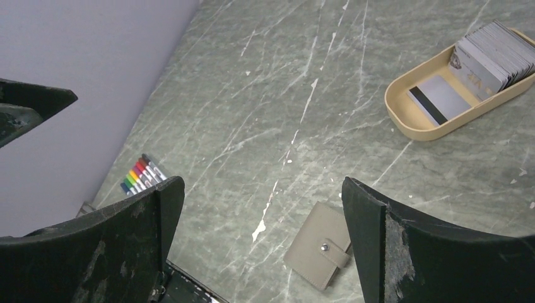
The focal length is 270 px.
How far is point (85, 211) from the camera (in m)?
0.709
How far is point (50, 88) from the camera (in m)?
0.285
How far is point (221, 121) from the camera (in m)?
0.617
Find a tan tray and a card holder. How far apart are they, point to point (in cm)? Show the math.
Tan tray: pixel (415, 125), depth ≈ 41.3 cm
Card holder: pixel (317, 255), depth ≈ 39.2 cm
Gap across the image ≈ 24.3 cm
Depth gap = 41.3 - 39.2 = 2.1 cm
Straight-line distance = √(gap across the image² + depth gap²) = √(24.3² + 2.1²) = 24.4 cm
